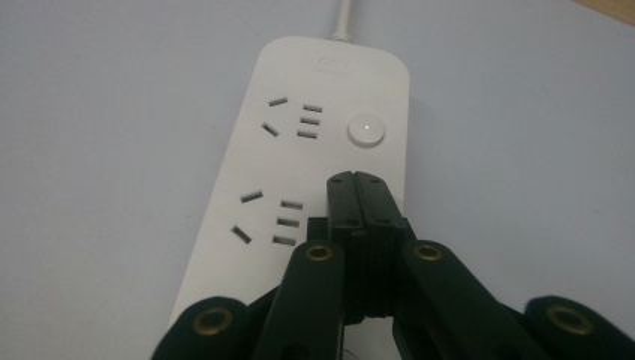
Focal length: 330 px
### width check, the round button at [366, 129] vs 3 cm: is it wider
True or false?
False

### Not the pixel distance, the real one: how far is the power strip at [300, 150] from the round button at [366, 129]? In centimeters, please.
3 cm

